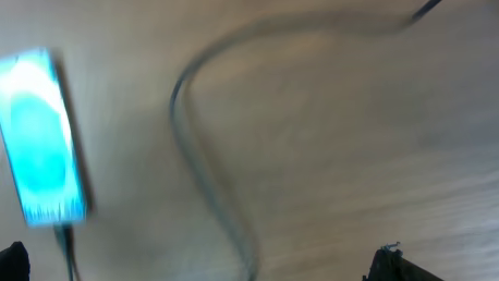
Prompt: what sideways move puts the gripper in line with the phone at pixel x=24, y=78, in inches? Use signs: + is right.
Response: -6.0

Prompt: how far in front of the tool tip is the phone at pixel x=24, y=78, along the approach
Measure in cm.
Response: 22.3

